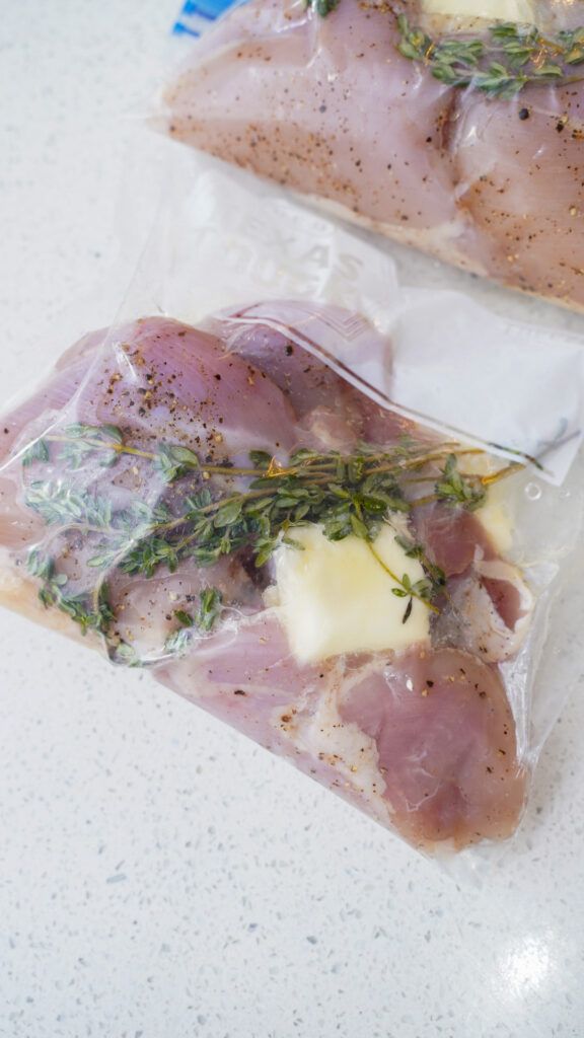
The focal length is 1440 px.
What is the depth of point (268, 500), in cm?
36.4
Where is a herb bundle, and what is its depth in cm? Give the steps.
Location: (220, 515)
Endpoints: (29, 557), (511, 465)
Size in pixels = sqrt((511 - 29)^2 + (557 - 465)^2) = 491 px
True size: about 12.5 cm
Depth = focal length * true size / size in pixels = 1440 * 12.5 / 491 = 36.7 cm
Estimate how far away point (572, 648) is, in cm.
42.5
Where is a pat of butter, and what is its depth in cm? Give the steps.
Location: (346, 595)
Endpoints: (276, 578), (429, 614)
Size in pixels = sqrt((429 - 276)^2 + (614 - 578)^2) = 157 px
True size: about 4.0 cm
Depth = focal length * true size / size in pixels = 1440 * 4.0 / 157 = 36.7 cm
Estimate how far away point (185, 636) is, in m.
0.379
